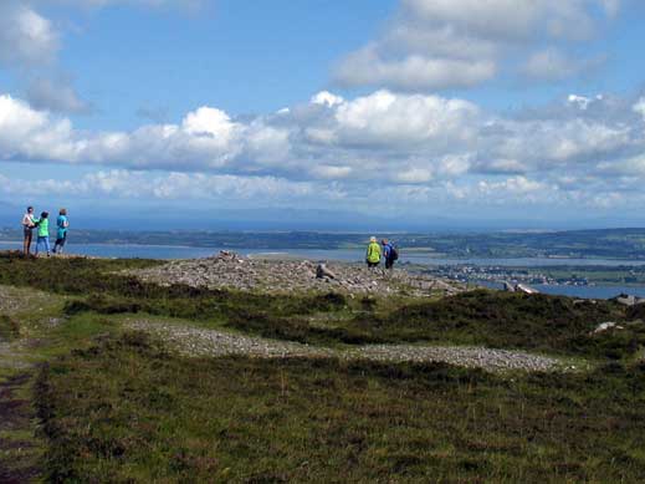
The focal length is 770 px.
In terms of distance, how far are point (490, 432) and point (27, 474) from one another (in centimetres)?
1003

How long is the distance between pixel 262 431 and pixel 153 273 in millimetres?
31384

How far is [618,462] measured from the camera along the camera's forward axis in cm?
1554

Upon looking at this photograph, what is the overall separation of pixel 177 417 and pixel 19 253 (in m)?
38.0

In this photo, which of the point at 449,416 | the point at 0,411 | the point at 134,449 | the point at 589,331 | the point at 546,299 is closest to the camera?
the point at 134,449

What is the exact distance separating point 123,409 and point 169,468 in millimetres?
3780

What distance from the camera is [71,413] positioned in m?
15.4

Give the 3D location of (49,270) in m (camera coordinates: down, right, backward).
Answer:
(1.63, -15.54, -43.26)

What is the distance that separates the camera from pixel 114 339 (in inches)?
1059

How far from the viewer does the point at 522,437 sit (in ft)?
56.5

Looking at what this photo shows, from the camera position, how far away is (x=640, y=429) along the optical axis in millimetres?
19423

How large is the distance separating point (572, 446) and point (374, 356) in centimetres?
1128

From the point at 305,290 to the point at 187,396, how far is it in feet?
81.1

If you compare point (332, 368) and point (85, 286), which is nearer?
point (332, 368)

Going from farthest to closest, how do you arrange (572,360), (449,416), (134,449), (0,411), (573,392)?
(572,360)
(573,392)
(449,416)
(0,411)
(134,449)

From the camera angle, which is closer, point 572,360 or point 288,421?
point 288,421

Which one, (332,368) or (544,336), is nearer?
(332,368)

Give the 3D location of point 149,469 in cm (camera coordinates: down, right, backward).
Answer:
(368, -279, -1233)

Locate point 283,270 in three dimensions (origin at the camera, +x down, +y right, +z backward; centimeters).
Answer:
(176, -237, -4697)

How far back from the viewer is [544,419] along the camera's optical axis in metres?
19.5

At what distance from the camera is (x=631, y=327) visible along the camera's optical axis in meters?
34.8

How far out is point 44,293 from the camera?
36.4 metres

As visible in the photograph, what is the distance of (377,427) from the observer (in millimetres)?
16848
